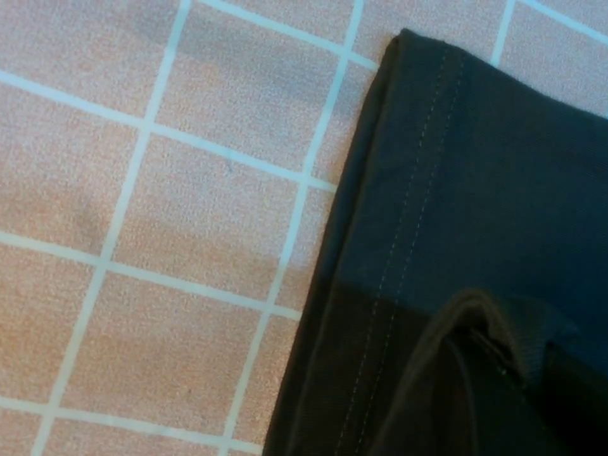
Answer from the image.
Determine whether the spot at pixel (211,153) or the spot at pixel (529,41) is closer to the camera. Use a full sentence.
Looking at the spot at pixel (211,153) and the spot at pixel (529,41), the camera sits closer to the spot at pixel (211,153).
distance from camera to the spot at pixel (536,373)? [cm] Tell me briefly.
The depth of the spot at pixel (536,373) is 10.0cm.
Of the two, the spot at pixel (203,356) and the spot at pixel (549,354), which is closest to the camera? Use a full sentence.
Between the spot at pixel (203,356) and the spot at pixel (549,354), the one closer to the camera is the spot at pixel (549,354).
